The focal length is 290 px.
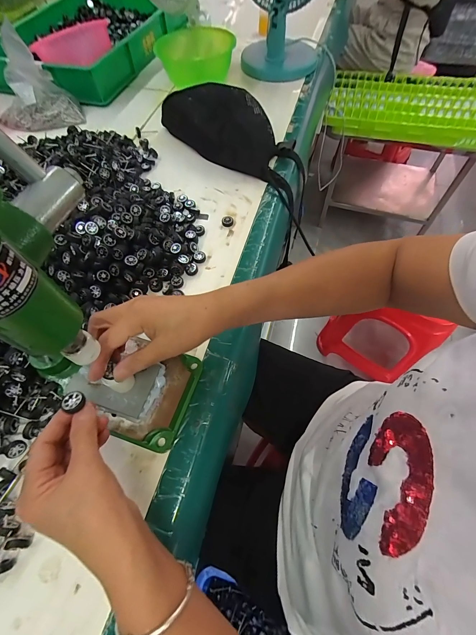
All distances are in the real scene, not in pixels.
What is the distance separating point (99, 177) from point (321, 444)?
57.3 cm

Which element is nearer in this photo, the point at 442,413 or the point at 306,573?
the point at 442,413

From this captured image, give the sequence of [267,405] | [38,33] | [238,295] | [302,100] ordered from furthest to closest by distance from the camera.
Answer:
[38,33] > [302,100] > [267,405] > [238,295]

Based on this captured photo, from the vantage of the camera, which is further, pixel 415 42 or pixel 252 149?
pixel 415 42

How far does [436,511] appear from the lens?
17.7 cm

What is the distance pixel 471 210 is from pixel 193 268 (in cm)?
186.3

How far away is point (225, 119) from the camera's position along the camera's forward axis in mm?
544

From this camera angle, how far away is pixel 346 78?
49.43 inches

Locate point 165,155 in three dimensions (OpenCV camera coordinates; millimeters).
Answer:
(-149, -333, 589)

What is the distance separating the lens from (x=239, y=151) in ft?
1.786

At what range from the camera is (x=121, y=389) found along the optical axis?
0.320 meters

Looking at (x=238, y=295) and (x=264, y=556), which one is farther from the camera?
(x=264, y=556)

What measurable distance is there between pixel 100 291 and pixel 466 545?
1.420 ft

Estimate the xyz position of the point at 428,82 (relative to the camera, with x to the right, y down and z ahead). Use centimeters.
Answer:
(83.4, -103.3, 125.6)

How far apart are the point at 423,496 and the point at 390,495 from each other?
2.8cm

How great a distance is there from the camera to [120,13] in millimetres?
934

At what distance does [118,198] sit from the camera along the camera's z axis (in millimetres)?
461

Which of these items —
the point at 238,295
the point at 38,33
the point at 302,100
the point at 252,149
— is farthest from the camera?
the point at 38,33

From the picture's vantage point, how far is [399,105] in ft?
3.796

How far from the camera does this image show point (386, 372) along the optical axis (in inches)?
40.63

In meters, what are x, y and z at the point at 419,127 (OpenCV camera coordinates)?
(0.681, -0.712, 1.074)

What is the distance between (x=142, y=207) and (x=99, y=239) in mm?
98

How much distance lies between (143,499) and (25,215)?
0.928ft
